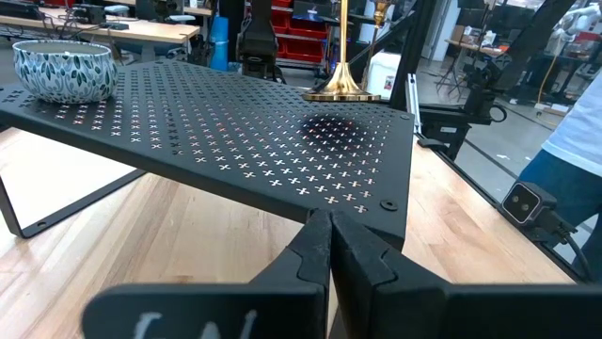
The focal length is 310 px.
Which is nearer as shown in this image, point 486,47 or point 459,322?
point 459,322

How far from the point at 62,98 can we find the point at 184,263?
0.534 feet

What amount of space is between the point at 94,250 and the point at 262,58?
51.7cm

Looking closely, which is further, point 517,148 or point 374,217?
point 517,148

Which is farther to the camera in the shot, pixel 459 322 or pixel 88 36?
pixel 88 36

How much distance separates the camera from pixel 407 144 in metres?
0.23

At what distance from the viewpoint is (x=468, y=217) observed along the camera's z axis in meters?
0.41

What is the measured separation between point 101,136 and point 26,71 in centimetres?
7.9

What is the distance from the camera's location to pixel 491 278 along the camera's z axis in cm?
31.5

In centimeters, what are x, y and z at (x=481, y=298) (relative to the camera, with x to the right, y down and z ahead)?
(2.0, 1.4, 3.4)

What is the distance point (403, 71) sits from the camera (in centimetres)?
73.8

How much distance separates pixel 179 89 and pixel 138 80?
46 mm

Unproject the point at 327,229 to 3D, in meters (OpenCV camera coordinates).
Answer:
(0.007, 0.016, 0.087)

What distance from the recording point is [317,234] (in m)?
0.08

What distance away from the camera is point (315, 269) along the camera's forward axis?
0.06 metres

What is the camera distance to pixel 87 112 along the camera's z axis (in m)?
0.21

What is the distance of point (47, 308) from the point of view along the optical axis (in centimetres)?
22.1

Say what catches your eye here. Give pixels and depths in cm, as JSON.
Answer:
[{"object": "blue-and-white patterned bowl", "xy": [65, 68], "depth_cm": 20.8}]
